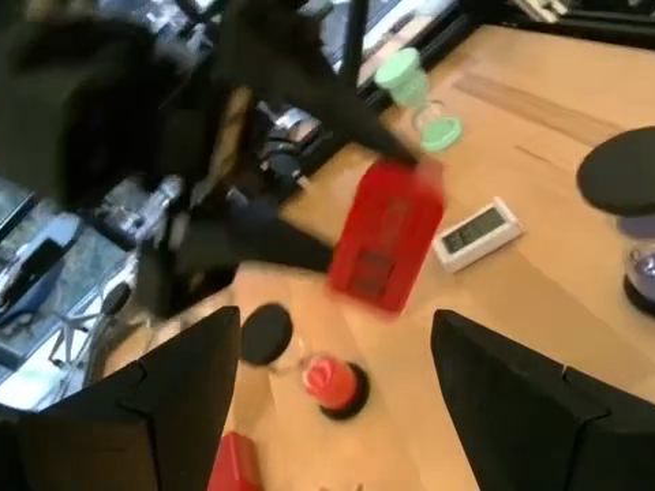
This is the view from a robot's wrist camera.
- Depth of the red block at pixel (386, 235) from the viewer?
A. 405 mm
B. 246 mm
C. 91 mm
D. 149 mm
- D.
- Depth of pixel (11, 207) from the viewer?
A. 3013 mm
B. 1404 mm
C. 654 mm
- A.
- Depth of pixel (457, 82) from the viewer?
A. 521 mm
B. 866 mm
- A.
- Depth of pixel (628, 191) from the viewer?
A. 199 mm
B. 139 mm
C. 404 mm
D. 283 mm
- A.
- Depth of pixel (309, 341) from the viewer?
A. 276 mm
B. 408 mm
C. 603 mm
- B.
